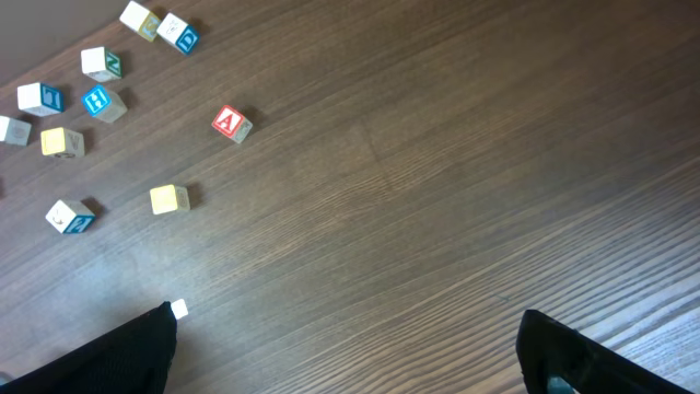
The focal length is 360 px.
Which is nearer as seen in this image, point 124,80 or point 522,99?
point 522,99

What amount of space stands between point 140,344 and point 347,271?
343mm

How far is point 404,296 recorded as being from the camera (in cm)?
40.7

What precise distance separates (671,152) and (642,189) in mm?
54

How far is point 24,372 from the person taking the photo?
0.434 metres

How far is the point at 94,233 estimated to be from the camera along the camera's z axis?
44.6 cm

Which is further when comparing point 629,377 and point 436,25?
point 436,25

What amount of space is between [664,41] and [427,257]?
0.378m

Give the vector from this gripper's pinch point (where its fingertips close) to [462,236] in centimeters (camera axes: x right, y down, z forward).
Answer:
(13.3, 1.2, 31.4)

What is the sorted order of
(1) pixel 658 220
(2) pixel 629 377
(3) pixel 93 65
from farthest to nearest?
(3) pixel 93 65 → (1) pixel 658 220 → (2) pixel 629 377

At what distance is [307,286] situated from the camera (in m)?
0.417

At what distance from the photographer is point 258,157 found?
17.28 inches

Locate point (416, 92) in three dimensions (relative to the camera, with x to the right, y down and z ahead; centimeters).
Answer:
(8.5, -12.6, 43.2)

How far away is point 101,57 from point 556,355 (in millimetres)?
547

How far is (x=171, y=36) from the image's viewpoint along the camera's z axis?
43.3 centimetres

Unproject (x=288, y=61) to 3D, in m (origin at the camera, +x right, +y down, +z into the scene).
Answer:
(-0.074, -0.170, 0.449)

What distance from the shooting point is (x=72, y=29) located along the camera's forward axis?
0.461m

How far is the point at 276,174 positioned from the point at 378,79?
0.565ft

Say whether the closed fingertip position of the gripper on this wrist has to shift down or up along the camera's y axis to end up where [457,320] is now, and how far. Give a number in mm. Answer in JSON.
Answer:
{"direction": "down", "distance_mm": 105}

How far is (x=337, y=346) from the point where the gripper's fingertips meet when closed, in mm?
342

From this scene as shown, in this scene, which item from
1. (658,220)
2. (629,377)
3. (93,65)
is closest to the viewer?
(629,377)

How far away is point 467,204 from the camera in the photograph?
0.412 m

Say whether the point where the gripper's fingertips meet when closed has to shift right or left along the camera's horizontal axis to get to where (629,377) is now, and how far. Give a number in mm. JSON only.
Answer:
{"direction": "right", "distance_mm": 49}

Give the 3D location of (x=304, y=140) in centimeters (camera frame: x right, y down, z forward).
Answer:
(-5.2, -6.8, 43.6)

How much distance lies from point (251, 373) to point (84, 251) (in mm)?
261

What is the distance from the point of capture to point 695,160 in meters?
0.396

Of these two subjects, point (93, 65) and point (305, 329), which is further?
point (93, 65)
